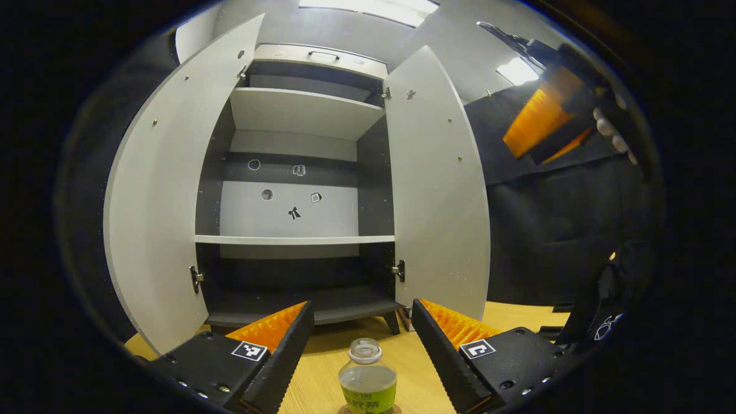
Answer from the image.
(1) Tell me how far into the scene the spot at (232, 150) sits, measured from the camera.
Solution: approximately 21.6 inches
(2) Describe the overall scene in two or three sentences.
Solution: A wide, fisheye view shows a pale cabinet with dark inner sides and both of its tall doors swung open. In the foreground, two black and orange gripper jaws frame a clear bottle with a green label. Another orange and black gripper-like device appears at the upper right, in front of dark drapery.
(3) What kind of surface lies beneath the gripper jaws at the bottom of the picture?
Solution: It is a light, yellowish wood-look surface.
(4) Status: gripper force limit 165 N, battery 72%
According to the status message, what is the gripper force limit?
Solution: The gripper force limit is 165 N.
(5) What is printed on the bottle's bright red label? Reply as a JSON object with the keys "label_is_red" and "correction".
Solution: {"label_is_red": false, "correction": "The label on the bottle is green, not red."}
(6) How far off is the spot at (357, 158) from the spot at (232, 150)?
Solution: approximately 18.3 inches
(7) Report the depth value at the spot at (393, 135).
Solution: approximately 20.0 inches
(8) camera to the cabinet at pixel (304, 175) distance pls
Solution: approximately 26.1 inches
